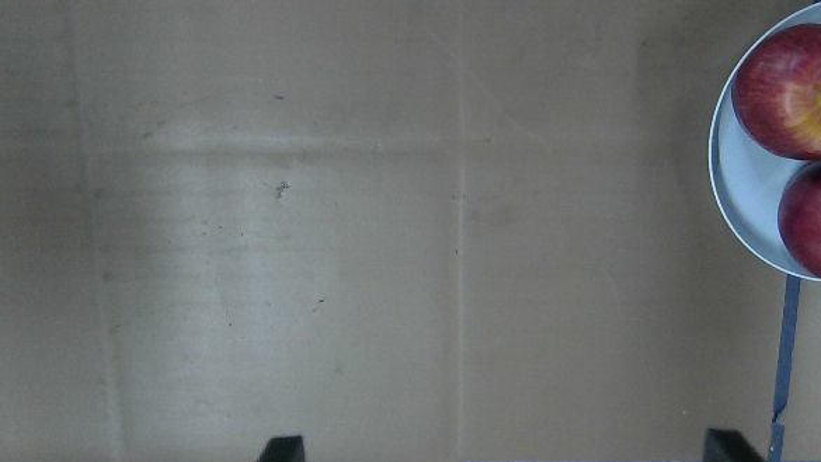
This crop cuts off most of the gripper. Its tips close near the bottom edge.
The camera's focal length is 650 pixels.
- Shift the hand to face the apple at (811, 80): how much over and up or down?
- right: 0.182 meters, then up: 0.110 meters
- Before grasping the plate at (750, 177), does the gripper need to go left? (Y/N)
- N
- How far should the fingers shift up or down, in the wrist frame, to be in line with the plate?
- up: 0.055 meters
- Tell me whether the jaws would still fall short of the plate once pushed 0.2 meters along their axis. (Y/N)
- Y
- In the direction the gripper is pointing, how far off is the apple at (811, 80)?
- 0.208 meters
